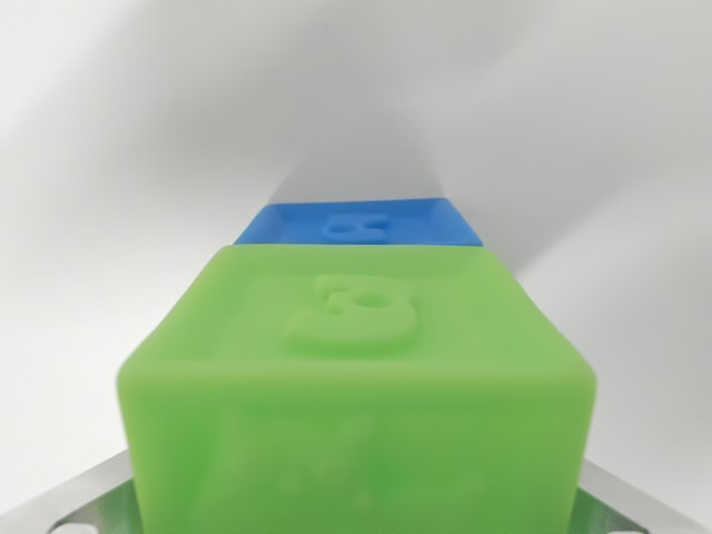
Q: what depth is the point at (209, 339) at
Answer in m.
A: approx. 0.078 m
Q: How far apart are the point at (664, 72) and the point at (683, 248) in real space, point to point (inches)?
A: approx. 2.0 in
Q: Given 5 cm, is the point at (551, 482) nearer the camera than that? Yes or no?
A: no
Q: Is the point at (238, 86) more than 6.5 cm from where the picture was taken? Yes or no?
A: yes
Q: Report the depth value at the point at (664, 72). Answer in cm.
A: approx. 15.0 cm
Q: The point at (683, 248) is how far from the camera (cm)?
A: approx. 16.5 cm
